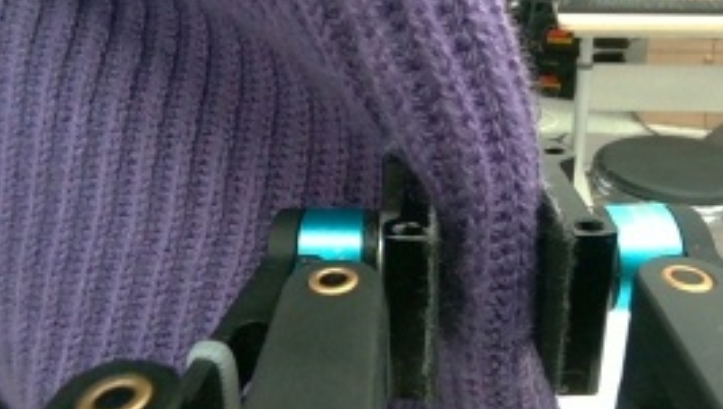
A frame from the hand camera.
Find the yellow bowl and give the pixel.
This image doesn't seem to have a yellow bowl in it.
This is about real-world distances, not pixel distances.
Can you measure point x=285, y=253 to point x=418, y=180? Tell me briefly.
Just about 2.2 cm.
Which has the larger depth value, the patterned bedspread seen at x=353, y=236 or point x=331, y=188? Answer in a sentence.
There isn't a patterned bedspread in this view.
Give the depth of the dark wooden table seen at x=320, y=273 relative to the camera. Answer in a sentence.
I don't see a dark wooden table.
